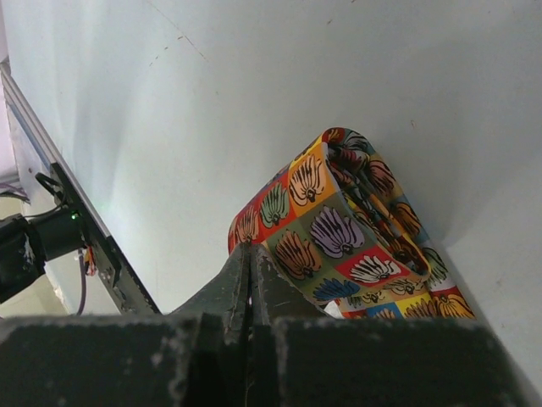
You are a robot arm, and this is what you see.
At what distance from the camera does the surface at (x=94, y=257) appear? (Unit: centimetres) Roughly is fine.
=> Close to 51 cm.
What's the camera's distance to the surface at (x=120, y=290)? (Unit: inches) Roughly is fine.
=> 20 in from the camera.
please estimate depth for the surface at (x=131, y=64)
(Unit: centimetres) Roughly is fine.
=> The depth is 29 cm.
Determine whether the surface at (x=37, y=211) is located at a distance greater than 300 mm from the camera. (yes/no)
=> Yes
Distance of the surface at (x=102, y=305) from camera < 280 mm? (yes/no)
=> No
